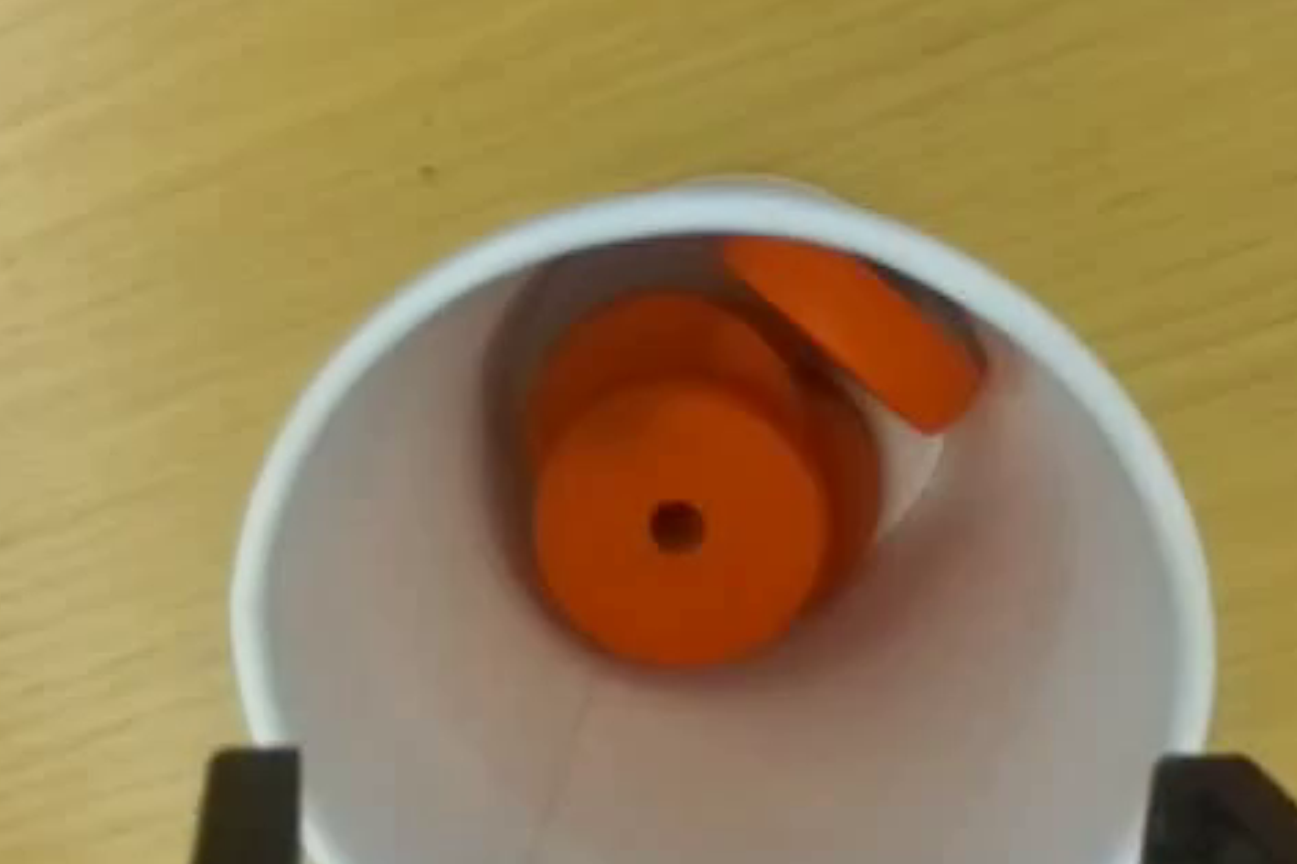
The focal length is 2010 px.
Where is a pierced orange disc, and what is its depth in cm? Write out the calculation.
Position in the image: (662, 336)
Edge pixels: (529, 387), (776, 347)
Apparent size = √((776 - 529)² + (387 - 347)²) = 250 px
True size ≈ 3.2 cm
Depth = focal length · true size / apparent size = 2010 · 3.2 / 250 = 25.7 cm
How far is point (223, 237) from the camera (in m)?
0.30
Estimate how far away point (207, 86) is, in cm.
28.9
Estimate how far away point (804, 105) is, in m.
0.27
